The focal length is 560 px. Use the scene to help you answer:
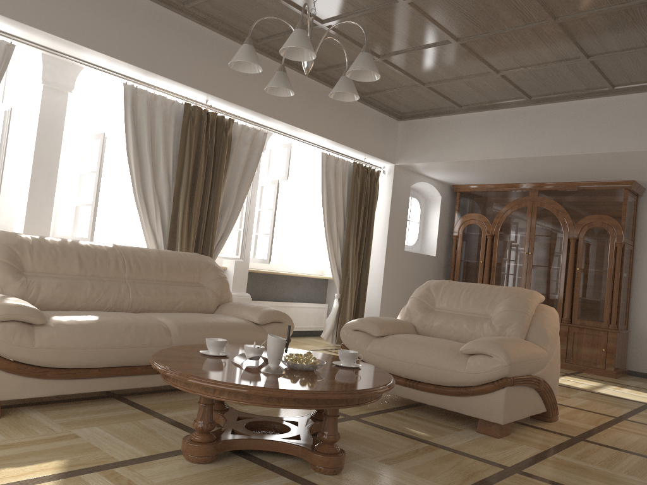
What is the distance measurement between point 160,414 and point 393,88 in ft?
14.1

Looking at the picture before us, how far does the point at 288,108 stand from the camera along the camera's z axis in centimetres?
564

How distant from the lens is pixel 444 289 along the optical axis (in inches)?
171

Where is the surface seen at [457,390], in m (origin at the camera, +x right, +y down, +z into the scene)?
(0.83, 0.91, 3.46)

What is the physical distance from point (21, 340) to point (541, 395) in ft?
10.2

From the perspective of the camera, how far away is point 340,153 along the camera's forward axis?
21.1ft

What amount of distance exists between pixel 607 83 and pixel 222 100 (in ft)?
11.7

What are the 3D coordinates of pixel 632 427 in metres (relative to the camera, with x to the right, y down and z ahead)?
(2.18, 1.31, 3.96)

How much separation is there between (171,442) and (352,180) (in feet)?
14.7

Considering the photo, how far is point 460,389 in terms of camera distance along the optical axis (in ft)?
11.3

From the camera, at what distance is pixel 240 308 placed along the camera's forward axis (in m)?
4.09

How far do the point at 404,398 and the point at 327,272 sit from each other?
11.9 ft

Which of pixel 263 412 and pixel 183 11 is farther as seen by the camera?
pixel 183 11

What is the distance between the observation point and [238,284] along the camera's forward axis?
19.5 ft

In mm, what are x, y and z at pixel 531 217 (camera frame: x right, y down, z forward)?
(2712, -325, 7299)

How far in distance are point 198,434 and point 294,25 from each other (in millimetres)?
3552

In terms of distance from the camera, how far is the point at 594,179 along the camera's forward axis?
21.9ft

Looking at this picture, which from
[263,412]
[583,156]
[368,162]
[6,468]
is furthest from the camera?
[368,162]

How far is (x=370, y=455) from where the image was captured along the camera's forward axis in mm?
2708

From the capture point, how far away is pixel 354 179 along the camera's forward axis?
666 cm

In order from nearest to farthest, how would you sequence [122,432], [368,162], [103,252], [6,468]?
[6,468] → [122,432] → [103,252] → [368,162]

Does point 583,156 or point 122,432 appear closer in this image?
point 122,432

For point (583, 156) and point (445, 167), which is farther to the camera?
point (445, 167)
